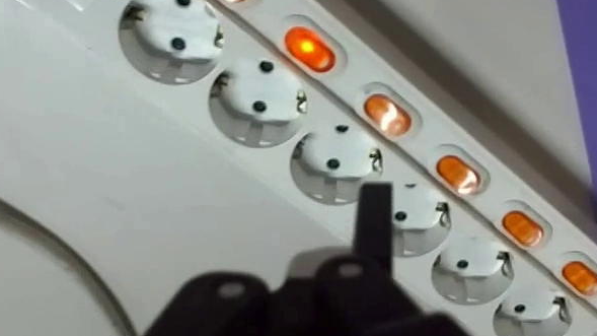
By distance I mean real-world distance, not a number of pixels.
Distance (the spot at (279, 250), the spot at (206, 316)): 27.8 centimetres
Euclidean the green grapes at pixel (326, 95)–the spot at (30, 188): green grapes not found
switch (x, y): (310, 48)
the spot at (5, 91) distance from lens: 35.2 centimetres
